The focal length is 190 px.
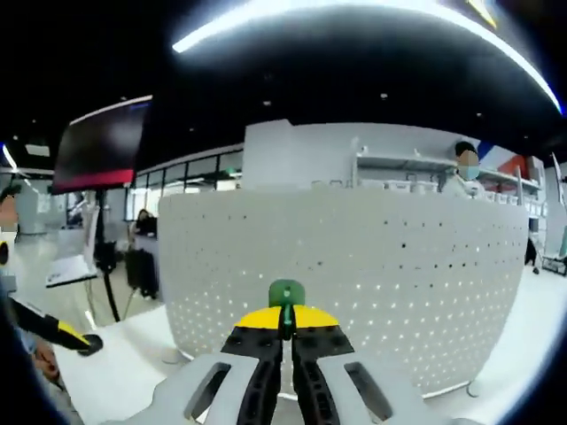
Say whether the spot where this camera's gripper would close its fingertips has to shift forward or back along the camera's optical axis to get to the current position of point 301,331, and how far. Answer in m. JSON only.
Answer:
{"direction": "back", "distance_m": 0.052}

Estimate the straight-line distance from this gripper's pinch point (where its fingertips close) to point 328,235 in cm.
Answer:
10.4

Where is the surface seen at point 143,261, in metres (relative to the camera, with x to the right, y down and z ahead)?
(-1.921, 0.570, 1.919)

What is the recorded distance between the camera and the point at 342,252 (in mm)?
213

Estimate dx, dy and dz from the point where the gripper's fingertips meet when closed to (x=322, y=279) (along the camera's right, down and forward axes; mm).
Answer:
(32, 19, 92)

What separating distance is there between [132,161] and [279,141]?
2.621m

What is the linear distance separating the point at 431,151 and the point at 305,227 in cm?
309.9

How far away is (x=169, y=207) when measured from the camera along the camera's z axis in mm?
303

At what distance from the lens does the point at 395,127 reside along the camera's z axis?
7.586 feet

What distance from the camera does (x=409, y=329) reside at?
0.596 feet

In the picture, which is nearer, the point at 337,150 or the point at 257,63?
the point at 257,63

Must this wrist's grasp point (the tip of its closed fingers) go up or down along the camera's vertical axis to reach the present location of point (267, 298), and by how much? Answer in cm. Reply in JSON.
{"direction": "down", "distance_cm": 5.5}

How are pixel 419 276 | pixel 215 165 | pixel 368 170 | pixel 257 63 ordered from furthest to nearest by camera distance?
pixel 215 165, pixel 368 170, pixel 257 63, pixel 419 276

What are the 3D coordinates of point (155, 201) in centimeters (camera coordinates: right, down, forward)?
(-356.3, -47.7, 417.3)

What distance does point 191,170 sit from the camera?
411.8 cm

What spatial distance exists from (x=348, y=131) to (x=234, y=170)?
2.405 metres

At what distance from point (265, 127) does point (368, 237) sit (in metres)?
3.102

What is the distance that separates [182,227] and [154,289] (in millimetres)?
2466

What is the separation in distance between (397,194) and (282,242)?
0.154 meters

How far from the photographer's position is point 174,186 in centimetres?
424.4

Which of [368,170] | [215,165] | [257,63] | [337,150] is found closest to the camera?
[257,63]

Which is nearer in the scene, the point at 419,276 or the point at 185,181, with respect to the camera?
the point at 419,276

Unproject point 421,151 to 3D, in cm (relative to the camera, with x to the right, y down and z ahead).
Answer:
(204.8, -102.7, 219.4)

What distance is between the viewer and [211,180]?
3.932 meters

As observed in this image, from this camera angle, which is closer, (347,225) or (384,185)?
(347,225)

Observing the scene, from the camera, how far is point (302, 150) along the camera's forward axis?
2790 mm

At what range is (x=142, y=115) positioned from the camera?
0.433 meters
